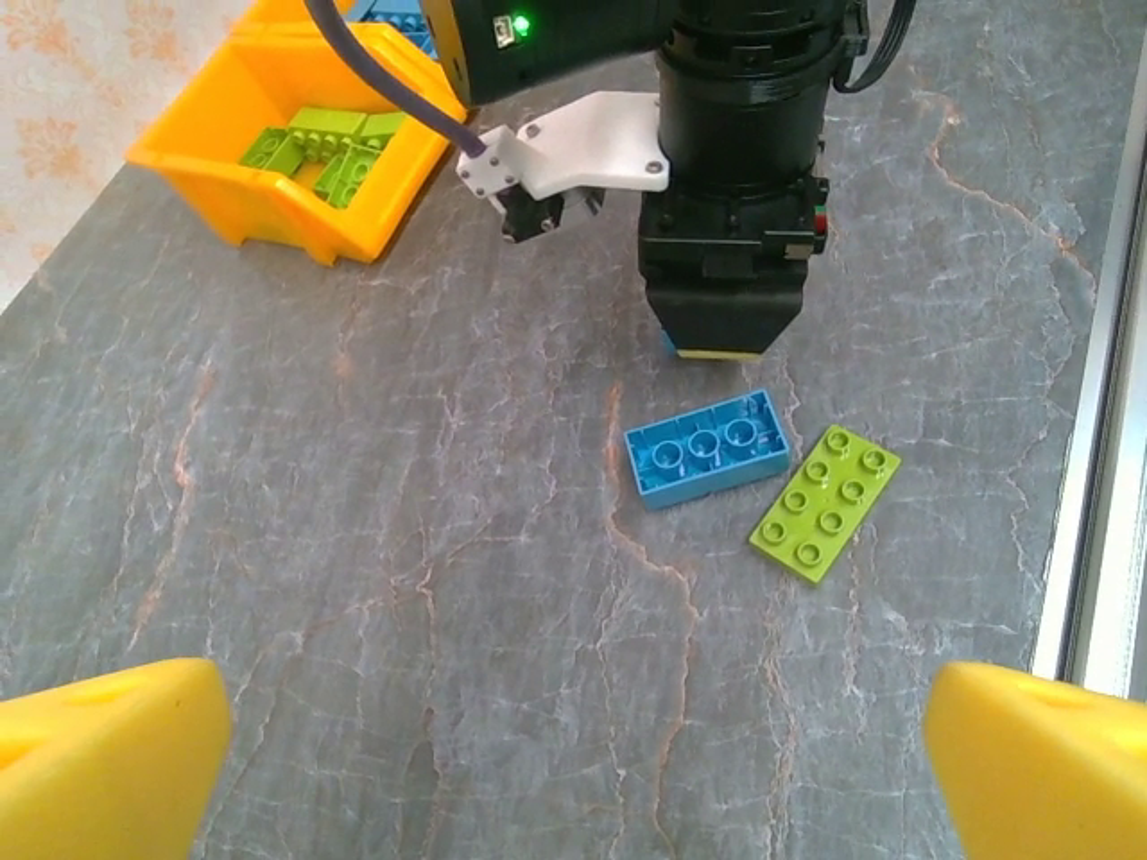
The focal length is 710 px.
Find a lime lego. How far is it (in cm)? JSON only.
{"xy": [825, 504], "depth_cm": 28.6}
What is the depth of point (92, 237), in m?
0.56
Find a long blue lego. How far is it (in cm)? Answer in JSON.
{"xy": [710, 447], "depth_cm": 30.7}
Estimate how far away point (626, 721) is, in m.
0.28
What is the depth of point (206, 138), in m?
0.48
